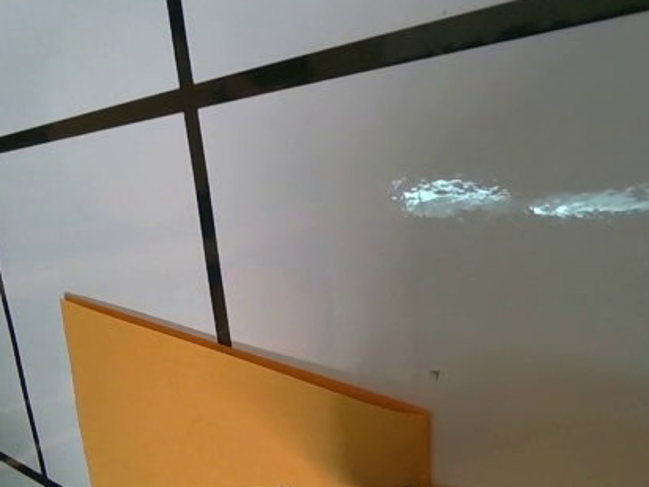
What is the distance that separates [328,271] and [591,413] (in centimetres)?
4.1

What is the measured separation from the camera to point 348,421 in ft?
0.313

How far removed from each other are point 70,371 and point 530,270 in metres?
0.130

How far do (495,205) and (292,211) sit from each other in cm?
3.4

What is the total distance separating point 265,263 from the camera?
4.05 inches

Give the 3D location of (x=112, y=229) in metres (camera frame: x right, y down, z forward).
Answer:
(-0.045, -0.003, 0.133)

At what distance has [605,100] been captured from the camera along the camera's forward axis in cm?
6.4

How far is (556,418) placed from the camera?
73 mm

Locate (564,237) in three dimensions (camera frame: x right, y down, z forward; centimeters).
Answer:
(2.7, -0.1, 6.9)

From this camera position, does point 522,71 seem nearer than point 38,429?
Yes

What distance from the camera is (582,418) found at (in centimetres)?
7.1

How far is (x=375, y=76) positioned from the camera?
8.2 centimetres

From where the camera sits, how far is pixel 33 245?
0.525 ft

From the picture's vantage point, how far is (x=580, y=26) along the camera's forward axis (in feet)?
0.212

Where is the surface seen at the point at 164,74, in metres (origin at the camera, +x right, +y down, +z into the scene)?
(-0.028, -0.029, 0.111)

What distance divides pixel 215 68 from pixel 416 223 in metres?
0.044

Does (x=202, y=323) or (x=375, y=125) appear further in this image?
(x=202, y=323)

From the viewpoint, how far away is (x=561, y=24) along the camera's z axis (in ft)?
0.216

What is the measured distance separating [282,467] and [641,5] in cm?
8.7

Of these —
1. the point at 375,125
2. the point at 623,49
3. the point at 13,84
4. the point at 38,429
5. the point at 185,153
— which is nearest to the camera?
the point at 623,49

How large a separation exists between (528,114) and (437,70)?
13mm

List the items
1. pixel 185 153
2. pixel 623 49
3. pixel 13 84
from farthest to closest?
1. pixel 13 84
2. pixel 185 153
3. pixel 623 49

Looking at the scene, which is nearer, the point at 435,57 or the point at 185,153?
the point at 435,57
